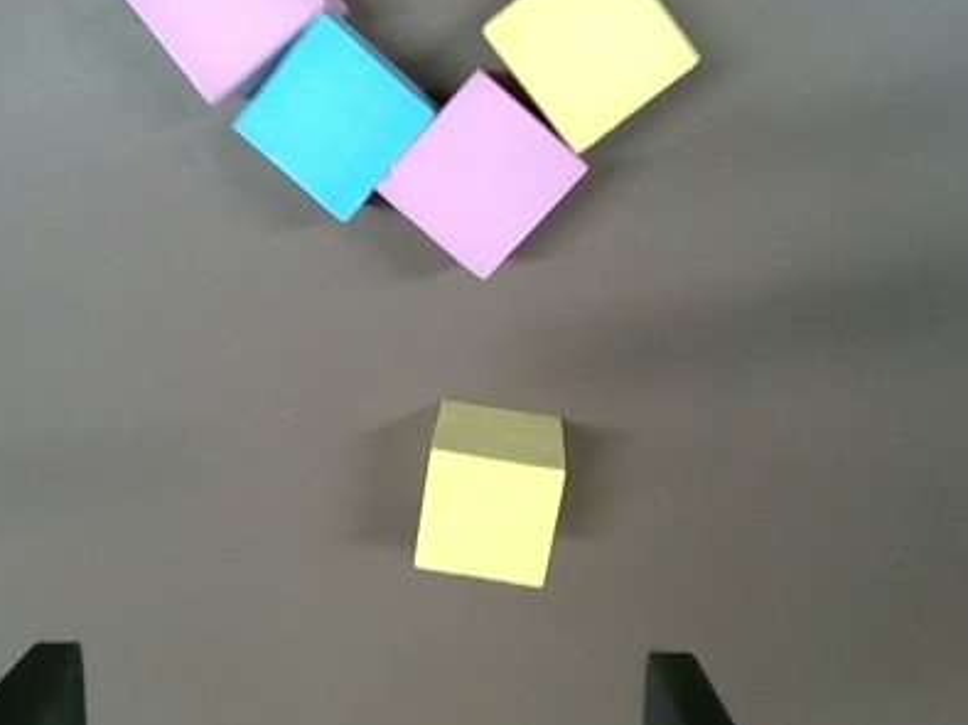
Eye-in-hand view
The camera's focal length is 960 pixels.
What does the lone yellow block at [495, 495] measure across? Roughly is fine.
That'd be about 6 cm.
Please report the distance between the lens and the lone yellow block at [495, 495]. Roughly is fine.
Close to 42 cm.
